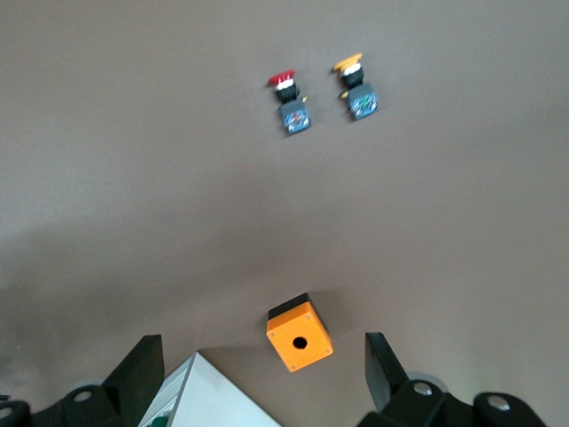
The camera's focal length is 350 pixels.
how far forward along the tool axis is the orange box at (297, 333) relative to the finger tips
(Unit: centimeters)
around 32.0 cm
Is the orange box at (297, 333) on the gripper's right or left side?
right
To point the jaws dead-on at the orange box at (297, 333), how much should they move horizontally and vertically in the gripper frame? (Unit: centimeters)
right: 2.9 cm; down: 15.0 cm
